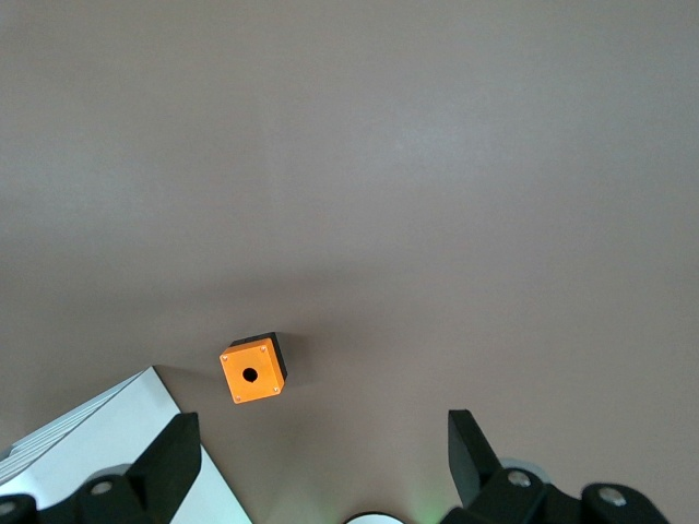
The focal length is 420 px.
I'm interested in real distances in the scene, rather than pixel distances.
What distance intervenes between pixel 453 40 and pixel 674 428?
2.266 ft

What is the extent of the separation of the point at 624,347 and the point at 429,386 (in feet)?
1.007

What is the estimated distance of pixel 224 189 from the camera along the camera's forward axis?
63.5 centimetres

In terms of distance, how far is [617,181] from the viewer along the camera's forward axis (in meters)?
0.611

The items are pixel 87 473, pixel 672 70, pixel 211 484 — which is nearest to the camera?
pixel 87 473

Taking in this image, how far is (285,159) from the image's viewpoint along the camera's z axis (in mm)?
625

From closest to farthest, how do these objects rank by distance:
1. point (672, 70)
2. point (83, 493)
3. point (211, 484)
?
point (83, 493) → point (672, 70) → point (211, 484)

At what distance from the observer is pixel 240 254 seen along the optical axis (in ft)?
2.134

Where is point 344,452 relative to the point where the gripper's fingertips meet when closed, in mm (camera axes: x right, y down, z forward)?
(-2, 253, 534)

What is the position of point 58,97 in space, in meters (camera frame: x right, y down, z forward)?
(-0.436, -0.247, 0.622)

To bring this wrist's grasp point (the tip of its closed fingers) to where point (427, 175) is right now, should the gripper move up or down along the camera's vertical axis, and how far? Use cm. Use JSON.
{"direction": "up", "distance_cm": 19.0}

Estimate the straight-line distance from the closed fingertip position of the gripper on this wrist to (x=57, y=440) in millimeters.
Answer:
465

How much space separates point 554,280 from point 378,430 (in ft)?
1.200

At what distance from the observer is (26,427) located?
70.8 centimetres

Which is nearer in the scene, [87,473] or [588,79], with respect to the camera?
[87,473]

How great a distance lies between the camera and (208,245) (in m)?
0.650

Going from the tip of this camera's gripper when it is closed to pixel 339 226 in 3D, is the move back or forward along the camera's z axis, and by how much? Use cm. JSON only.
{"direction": "forward", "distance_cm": 47.4}

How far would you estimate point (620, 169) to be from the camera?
1.996ft

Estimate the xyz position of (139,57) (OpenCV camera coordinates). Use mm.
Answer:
(-309, -300, 608)

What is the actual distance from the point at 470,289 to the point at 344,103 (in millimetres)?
334

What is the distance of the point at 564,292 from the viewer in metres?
0.641

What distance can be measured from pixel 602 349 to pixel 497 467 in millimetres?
647

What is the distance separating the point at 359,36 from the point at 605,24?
339 mm

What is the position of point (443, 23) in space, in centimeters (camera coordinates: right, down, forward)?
(12.8, -33.5, 58.5)

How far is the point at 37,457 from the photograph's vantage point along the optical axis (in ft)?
1.421

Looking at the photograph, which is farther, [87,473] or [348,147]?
[348,147]
